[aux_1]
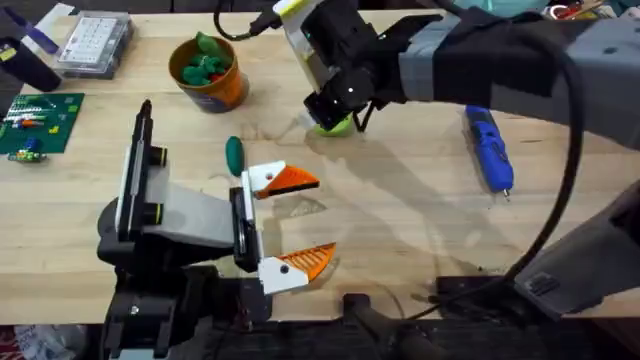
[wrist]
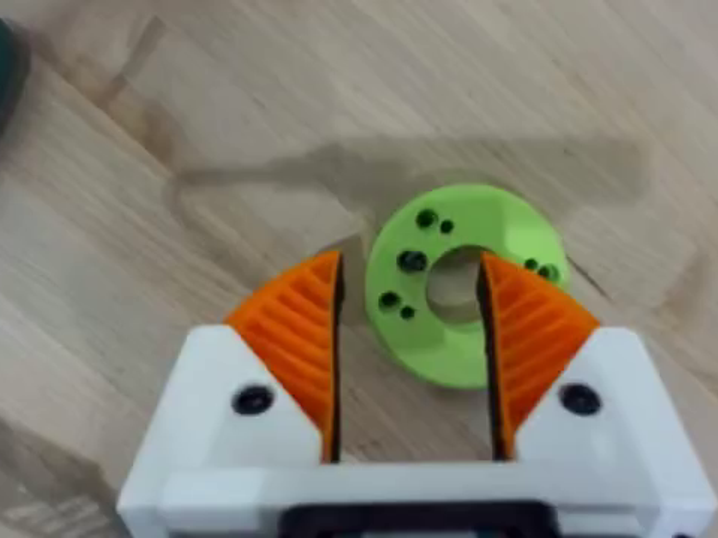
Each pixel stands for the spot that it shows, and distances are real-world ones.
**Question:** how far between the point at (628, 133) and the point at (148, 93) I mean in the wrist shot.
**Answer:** around 21.2 cm

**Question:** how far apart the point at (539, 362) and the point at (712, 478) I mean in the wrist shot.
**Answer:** around 18.3 cm

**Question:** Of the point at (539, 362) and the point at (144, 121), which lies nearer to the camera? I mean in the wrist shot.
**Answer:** the point at (539, 362)

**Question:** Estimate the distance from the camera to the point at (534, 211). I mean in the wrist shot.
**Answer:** around 22.6 cm

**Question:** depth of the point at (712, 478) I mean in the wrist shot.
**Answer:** around 25.9 cm

